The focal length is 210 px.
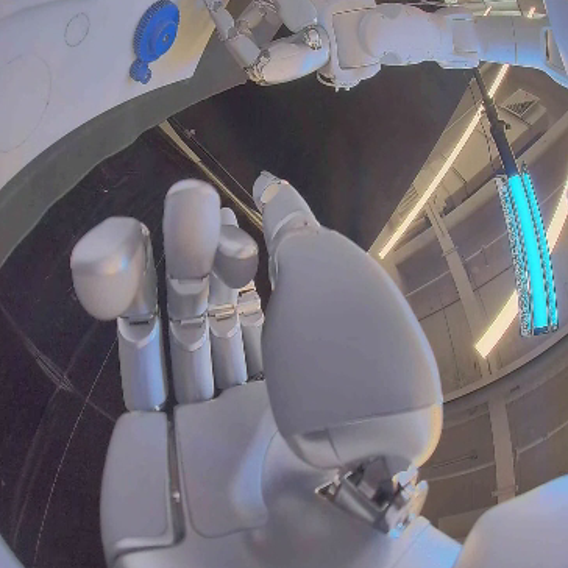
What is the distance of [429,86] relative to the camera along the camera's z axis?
73.2 cm

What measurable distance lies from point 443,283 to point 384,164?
1886mm

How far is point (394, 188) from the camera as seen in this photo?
107.3 centimetres

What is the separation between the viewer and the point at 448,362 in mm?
1839

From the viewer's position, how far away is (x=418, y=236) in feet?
8.011

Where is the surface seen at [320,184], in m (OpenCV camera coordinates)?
(0.200, -0.425, 1.069)

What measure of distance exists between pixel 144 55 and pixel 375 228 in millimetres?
1308

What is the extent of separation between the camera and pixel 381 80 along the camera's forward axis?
2.468 ft

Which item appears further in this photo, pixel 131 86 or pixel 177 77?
pixel 177 77

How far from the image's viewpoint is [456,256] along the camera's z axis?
66.70 inches

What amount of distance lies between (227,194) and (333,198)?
580mm

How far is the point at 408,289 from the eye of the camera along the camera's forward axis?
2.549 meters

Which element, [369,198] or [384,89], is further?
[369,198]

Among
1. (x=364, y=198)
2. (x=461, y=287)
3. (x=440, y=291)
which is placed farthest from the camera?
(x=440, y=291)

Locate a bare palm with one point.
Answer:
[222,461]

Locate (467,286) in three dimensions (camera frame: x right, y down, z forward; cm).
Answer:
(167.3, 6.7, 150.1)

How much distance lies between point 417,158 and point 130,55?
4.273ft

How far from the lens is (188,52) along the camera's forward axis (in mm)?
217
